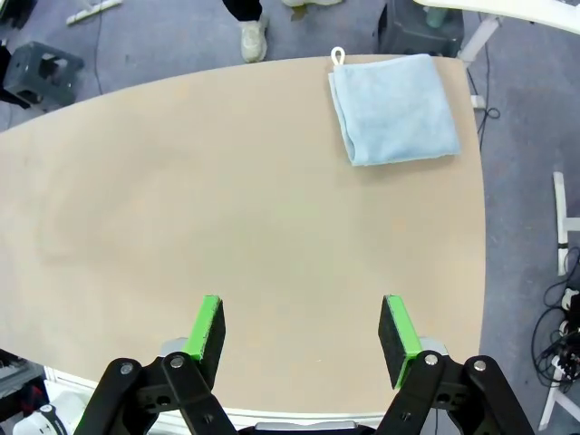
Q1. How far from point [533, 270] is the blue-grey towel at [394, 108]? No need to be exact. Write numbers in words.
A1. One hundred thirty-two centimetres

Q2. Taking 90 centimetres as the threshold, is point [197, 75] beyond it from the camera? Answer yes or no.
A2. No

Q3. Is it the blue-grey towel at [394, 108] or point [143, 244] that's closer to the camera?
A3. The blue-grey towel at [394, 108]

Q4. What's the distance from my viewpoint to point [400, 190]? No need to be exact. Write numbers in words.
A4. Forty-eight centimetres

Q5. Which one is more in the foreground, point [82, 150] or point [112, 38]?
A5. Point [82, 150]

Q6. What's the camera depth reading for point [533, 270]? No need to be exact. Write numbers in words.
A6. One hundred twenty-five centimetres

Q7. Point [281, 318] — depth? No need to be exact. Write numbers in words.
A7. Fifty centimetres

